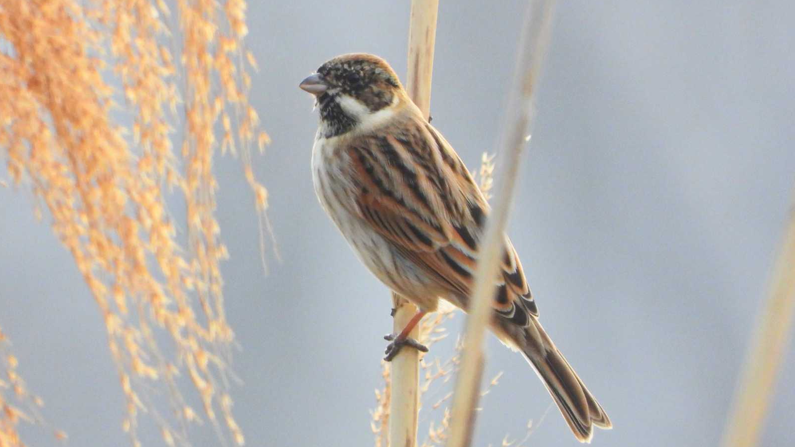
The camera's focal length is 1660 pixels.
length the bird at (422, 218) please
a. 14.0 centimetres
b. 7.4 centimetres
c. 26.4 centimetres
d. 49.9 centimetres
-> a.
What's the bird at (422, 218)'s width?
a. 0.8 centimetres
b. 4.2 centimetres
c. 2.4 centimetres
d. 1.4 centimetres
-> b.
Depth estimate for the bird at (422, 218), please.
a. 50.3 centimetres
b. 104.4 centimetres
-> a.
